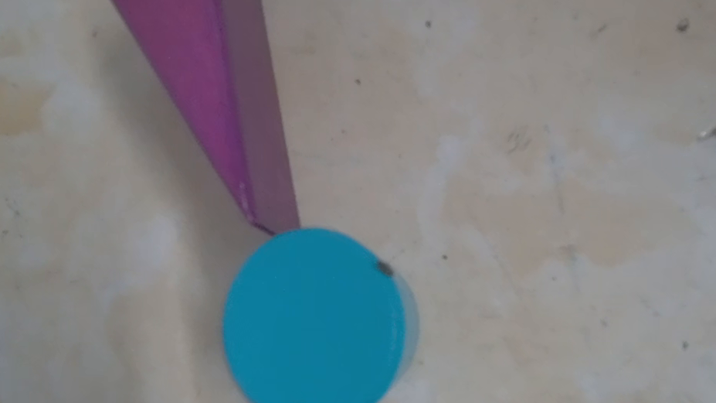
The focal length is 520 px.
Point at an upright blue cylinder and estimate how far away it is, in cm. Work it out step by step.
Location: (311, 326)
Edge pixels: (241, 269), (387, 391)
Apparent size = √((387 - 241)² + (391 - 269)²) = 190 px
Physical size ≈ 2.9 cm
Distance = focal length · physical size / apparent size = 520 · 2.9 / 190 = 7.9 cm
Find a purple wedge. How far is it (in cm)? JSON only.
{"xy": [201, 22], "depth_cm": 8.7}
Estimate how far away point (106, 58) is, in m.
0.122
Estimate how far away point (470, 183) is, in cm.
10.1
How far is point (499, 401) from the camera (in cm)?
9.6
